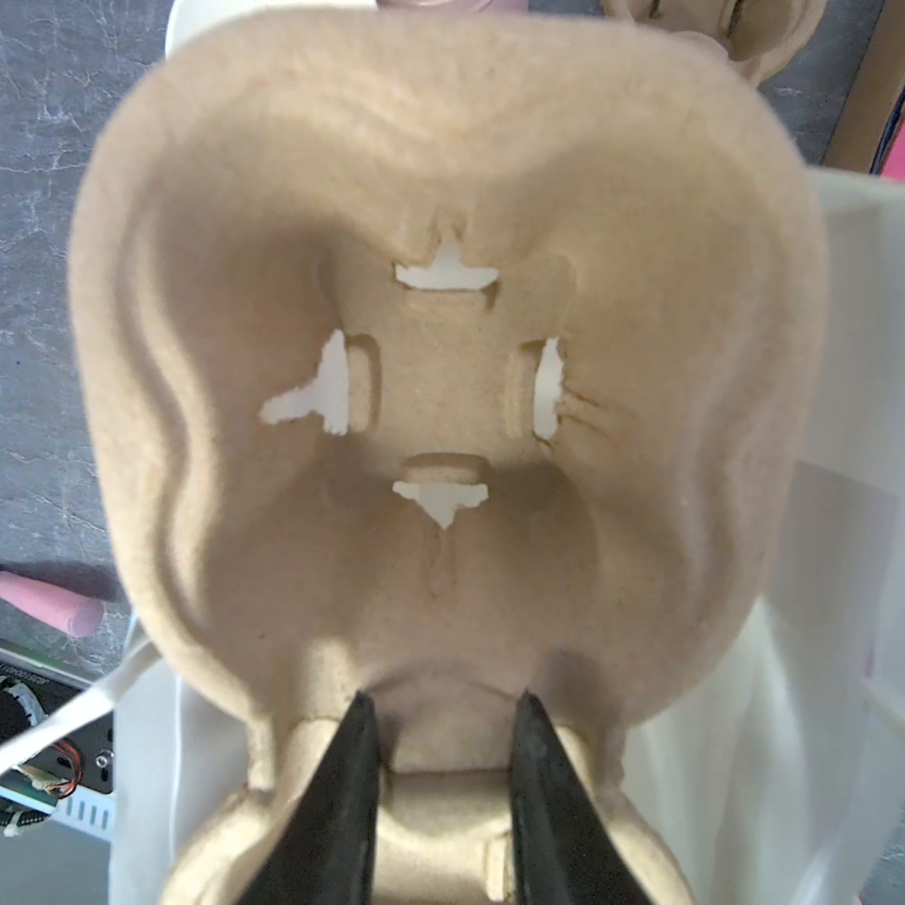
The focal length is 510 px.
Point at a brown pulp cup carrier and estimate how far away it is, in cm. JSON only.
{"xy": [325, 145], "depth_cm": 6.7}
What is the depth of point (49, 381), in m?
0.385
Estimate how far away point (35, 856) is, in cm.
44.3
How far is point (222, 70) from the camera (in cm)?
5.9
